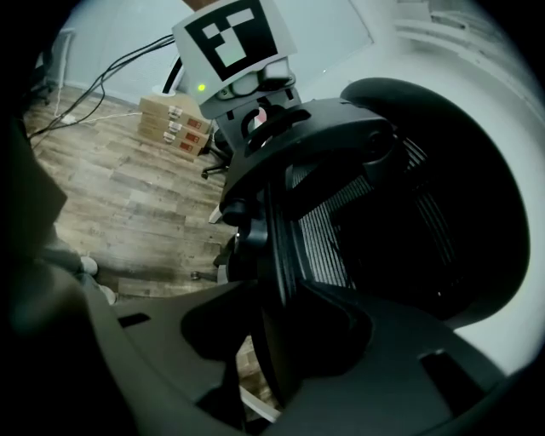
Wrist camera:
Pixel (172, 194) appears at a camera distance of 90 centimeters.
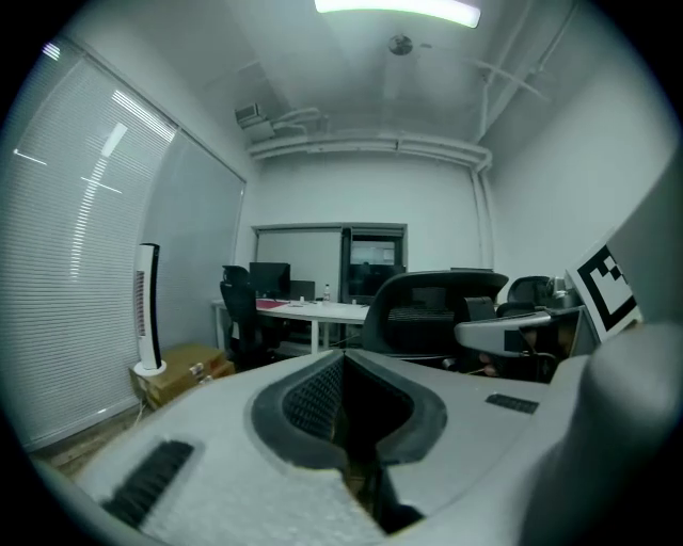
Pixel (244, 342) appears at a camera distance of 129 centimeters.
